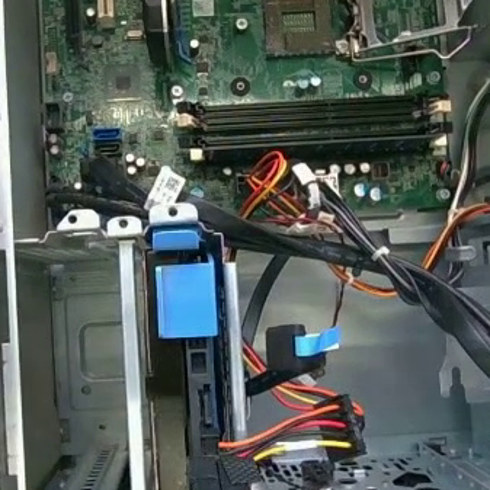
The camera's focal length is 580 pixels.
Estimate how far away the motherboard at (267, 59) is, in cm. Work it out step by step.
Physical size ≈ 24.0 cm
Endpoints: (44, 59), (439, 59)
Size in pixels = 439 - 44 = 395 px
Depth = focal length × physical size / size in pixels = 580 × 24.0 / 395 = 35.2 cm
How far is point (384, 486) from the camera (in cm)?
30.3
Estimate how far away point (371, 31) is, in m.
0.344
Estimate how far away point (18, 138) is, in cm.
27.9
